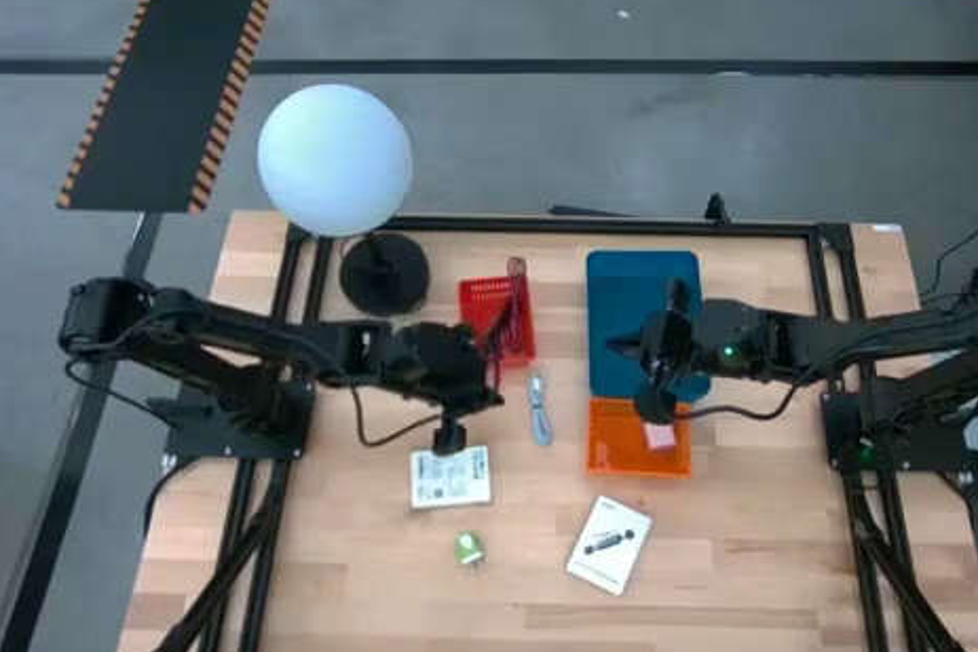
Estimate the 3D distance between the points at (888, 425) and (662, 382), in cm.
31.9
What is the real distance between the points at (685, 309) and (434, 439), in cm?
37.1
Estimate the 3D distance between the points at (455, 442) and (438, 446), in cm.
2.9
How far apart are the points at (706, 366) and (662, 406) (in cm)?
7.3
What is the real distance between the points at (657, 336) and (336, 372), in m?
0.378
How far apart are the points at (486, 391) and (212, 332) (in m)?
0.361
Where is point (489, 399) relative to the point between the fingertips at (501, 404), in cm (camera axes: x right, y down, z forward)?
-1.5, -0.9, -2.8
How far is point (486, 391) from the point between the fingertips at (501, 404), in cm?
3.9
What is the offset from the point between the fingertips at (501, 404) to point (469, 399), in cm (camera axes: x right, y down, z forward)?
-3.7, -1.2, -6.4
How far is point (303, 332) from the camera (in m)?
0.778
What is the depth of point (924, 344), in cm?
70.8
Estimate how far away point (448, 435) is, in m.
0.861
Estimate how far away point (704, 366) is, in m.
0.816
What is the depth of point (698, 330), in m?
0.827
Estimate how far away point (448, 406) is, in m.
0.897
